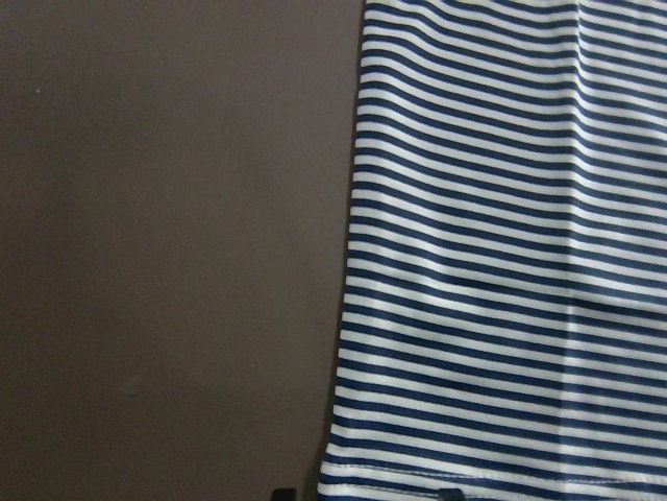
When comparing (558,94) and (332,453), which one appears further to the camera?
(558,94)

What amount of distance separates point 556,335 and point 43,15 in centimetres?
22.9

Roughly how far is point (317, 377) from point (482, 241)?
3.25 inches

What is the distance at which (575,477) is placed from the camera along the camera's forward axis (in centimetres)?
17.8

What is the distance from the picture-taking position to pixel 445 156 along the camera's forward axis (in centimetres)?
19.4

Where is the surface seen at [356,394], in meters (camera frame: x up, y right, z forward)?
(-0.051, 0.008, 0.175)

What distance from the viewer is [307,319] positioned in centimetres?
17.8

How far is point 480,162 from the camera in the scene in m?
0.196

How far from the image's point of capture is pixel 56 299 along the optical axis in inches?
6.68

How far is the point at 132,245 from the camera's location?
17.4cm

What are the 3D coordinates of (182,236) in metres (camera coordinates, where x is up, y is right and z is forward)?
(0.006, -0.055, 0.176)

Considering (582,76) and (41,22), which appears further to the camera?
(582,76)

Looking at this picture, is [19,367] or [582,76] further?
[582,76]

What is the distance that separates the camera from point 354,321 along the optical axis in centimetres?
17.8

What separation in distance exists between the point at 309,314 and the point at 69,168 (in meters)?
0.101

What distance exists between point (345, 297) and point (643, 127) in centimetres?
14.6

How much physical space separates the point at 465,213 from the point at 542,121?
0.052 metres

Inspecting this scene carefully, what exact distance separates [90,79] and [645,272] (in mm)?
228

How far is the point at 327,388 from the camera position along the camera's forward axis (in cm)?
17.6

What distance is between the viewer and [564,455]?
17.9 cm

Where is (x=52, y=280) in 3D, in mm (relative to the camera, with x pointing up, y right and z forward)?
(-9, -99, 170)
